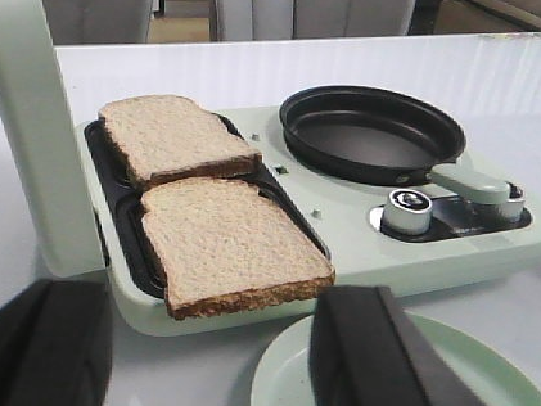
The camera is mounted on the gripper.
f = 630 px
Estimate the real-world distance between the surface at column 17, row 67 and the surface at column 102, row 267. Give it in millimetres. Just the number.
127
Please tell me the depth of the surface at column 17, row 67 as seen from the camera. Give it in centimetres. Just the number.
26.7
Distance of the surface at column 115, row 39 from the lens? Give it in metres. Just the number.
1.251
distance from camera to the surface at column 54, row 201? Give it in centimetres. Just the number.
30.9
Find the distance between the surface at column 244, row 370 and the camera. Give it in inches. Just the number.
16.5
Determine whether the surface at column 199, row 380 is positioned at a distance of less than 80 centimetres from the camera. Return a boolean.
True
